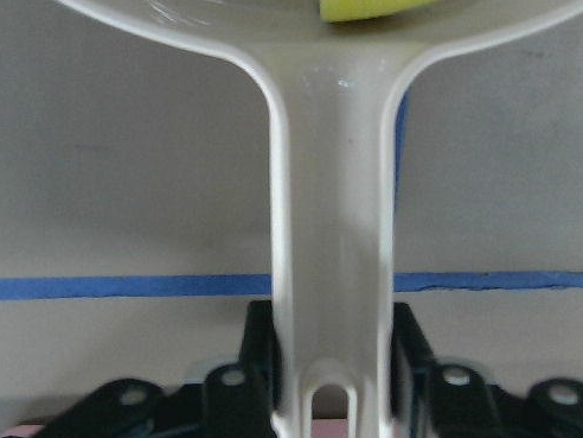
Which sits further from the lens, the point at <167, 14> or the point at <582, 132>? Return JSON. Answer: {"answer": "point at <582, 132>"}
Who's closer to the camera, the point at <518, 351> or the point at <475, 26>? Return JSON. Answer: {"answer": "point at <475, 26>"}
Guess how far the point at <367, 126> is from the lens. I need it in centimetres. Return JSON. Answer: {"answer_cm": 13.7}
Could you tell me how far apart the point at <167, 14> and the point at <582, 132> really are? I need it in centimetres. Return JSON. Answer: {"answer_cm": 16.5}
